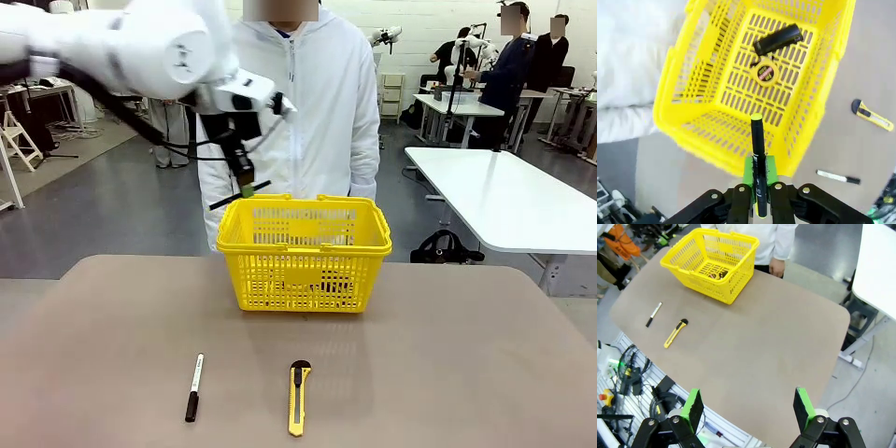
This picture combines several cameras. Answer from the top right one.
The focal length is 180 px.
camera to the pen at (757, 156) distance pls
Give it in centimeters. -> Roughly 13.9 centimeters
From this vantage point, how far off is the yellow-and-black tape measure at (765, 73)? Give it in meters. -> Roughly 0.396 meters
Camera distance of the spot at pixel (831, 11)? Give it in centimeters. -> Roughly 26.7 centimeters
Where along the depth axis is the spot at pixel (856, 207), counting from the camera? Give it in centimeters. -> Roughly 39.7 centimeters
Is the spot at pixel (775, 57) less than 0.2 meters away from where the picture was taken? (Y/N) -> N
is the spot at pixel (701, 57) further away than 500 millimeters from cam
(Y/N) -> N
